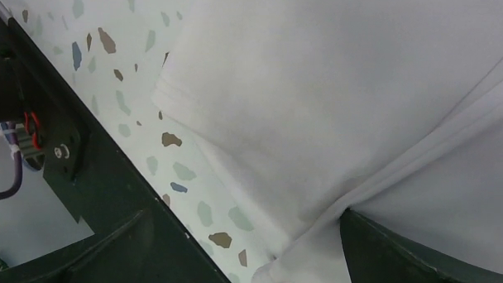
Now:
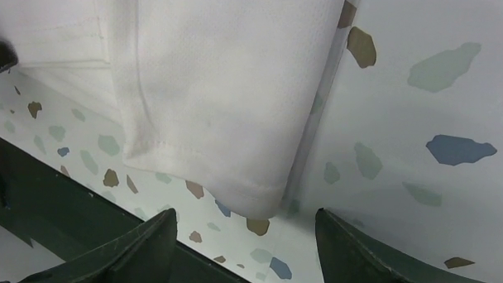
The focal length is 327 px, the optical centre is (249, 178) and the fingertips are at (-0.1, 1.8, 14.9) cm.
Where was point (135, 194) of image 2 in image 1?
[238, 265]
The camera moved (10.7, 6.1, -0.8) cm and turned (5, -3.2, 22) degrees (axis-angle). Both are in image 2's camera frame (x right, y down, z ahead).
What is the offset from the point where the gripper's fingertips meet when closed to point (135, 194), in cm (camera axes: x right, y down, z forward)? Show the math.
In image 1: (238, 265)
Lens distortion: small
Without the rotation = (238, 265) rotated by (-5, 3.2, -22) degrees = (296, 290)
Disparity in x = 296 − 135 = 161 px
Pixels from centre = 296 − 249 = 47 px
Depth = (focal length × move right − pixels from centre × move ahead) / disparity = (327 × 10.7 − 47 × (-0.8)) / 161 = (3498.9 − (-37.6)) / 161 = 3536.5 / 161 = 22.0 cm
Right of the camera = (x − centre x) × depth / focal length = (135 − 249) × 22.0 / 327 = -7.7 cm
Down from the camera = (y − centre y) × depth / focal length = (194 − 178) × 22.0 / 327 = 1.1 cm
From the fingertips = (right, down, depth) − fingertips = (-7.7, 1.1, 22.0) − (-0.1, 1.8, 14.9) = (-7.6, -0.7, 7.1) cm
If I closed now, would that point be between the fingertips? no
